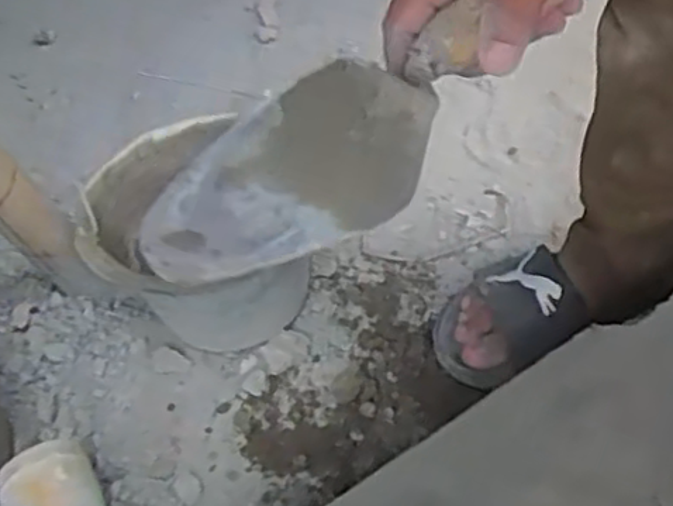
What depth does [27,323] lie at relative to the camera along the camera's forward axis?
975 millimetres

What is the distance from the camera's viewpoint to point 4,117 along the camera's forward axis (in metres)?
1.244

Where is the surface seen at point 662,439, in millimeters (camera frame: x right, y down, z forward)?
(211, 120, 572)

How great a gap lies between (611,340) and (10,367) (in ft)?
2.015

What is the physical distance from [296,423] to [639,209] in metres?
0.381

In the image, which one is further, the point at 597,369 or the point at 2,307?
the point at 2,307

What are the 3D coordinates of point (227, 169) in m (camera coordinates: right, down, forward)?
(-0.047, -0.036, 0.380)

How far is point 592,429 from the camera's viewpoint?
57.7 cm

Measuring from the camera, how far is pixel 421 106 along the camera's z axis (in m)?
0.400

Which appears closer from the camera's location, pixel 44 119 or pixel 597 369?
pixel 597 369

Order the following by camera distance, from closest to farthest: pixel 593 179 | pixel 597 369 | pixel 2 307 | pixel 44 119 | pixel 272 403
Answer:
pixel 597 369 → pixel 593 179 → pixel 272 403 → pixel 2 307 → pixel 44 119

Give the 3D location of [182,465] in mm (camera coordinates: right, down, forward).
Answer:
(-142, 196, 848)

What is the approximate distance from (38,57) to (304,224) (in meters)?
1.081

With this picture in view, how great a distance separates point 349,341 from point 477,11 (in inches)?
21.25

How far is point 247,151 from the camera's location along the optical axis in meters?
0.381

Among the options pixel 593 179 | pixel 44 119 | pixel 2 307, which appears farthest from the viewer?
pixel 44 119

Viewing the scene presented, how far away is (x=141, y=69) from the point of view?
4.273ft

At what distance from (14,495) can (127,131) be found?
587 millimetres

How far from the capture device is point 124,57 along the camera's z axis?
134.0 cm

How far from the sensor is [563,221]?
1.009 meters

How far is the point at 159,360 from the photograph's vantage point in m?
0.937

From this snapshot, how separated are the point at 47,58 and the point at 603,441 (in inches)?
42.47

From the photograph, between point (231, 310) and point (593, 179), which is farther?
point (231, 310)
